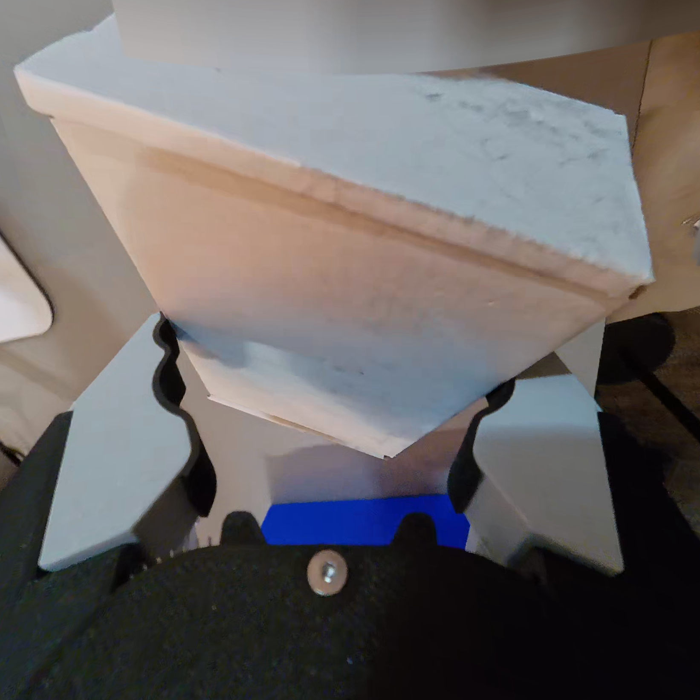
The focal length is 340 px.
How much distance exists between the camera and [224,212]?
0.220 feet

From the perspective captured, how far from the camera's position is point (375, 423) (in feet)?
0.473

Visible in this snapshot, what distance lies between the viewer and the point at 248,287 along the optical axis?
8.7 centimetres

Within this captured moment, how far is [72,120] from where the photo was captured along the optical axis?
5.7 centimetres

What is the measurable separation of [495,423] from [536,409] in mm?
13

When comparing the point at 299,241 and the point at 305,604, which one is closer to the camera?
the point at 305,604

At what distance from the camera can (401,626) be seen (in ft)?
0.153

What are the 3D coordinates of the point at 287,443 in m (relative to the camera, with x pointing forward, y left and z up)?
(0.311, 0.057, -0.083)

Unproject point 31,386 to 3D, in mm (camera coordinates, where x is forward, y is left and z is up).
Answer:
(314, 304, -34)

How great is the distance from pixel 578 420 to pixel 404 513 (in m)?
0.262

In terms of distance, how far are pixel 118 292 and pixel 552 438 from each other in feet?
0.906

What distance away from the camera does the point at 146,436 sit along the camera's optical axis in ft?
0.245

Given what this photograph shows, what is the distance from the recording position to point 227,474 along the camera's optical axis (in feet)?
1.149

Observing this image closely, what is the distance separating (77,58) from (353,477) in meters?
0.321

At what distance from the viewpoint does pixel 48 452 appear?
0.228 feet

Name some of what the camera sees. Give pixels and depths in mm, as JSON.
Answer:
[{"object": "closed white mailer box", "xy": [345, 248], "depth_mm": 67}]
